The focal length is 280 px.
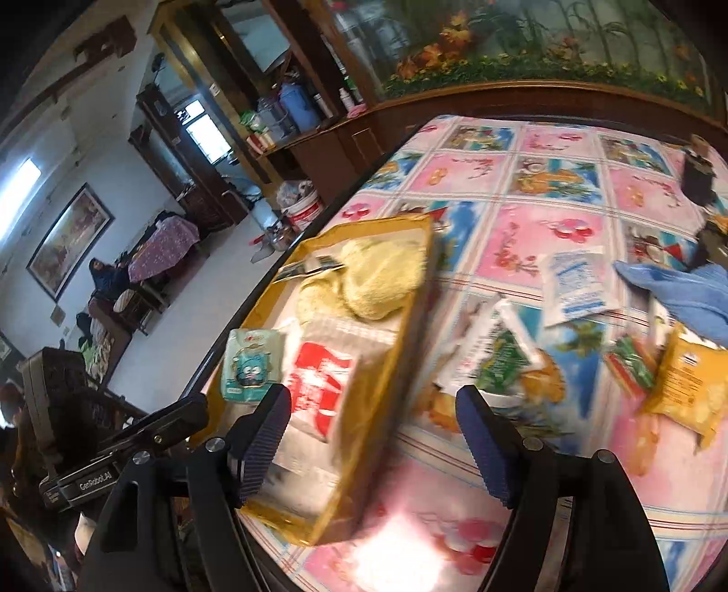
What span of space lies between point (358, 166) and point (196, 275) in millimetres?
2623

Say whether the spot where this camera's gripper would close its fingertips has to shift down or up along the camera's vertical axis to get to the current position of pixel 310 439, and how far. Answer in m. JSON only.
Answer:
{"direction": "down", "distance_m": 0.051}

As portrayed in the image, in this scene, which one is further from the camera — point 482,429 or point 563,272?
point 563,272

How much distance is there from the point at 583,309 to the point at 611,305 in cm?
2.5

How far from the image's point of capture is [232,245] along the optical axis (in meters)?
2.949

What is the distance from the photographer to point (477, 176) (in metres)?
0.354

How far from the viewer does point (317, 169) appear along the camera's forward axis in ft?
5.224

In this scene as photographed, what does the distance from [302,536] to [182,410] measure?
0.475 feet

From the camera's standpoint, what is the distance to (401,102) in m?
1.093

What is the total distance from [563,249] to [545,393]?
147 mm

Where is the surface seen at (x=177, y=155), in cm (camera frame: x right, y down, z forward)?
(-250.3, -204.1, 252.9)

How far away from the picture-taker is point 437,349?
0.224 m

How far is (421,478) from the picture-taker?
16.5 centimetres

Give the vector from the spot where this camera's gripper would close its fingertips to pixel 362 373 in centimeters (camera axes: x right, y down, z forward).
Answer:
(-0.7, 0.3, 5.1)

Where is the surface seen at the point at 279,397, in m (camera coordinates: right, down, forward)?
(-0.037, 0.034, 0.105)

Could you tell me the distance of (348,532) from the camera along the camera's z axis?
149 mm

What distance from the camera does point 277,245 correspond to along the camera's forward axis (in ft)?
7.104

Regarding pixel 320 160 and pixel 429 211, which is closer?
pixel 429 211

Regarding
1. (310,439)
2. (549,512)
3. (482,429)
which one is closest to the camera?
(549,512)

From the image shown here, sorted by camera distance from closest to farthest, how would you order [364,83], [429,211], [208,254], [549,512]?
[549,512] → [429,211] → [364,83] → [208,254]

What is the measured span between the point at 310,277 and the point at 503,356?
0.182 m

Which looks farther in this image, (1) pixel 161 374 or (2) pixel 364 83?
(1) pixel 161 374

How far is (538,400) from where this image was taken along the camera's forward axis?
16.2 centimetres

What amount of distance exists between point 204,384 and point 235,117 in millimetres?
2108

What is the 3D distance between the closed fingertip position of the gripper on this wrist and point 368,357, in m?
0.058

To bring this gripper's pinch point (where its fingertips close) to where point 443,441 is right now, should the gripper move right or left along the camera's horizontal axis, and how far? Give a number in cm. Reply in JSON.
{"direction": "right", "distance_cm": 4.9}

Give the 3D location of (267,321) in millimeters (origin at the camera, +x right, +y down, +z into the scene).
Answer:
(-124, 9, 319)
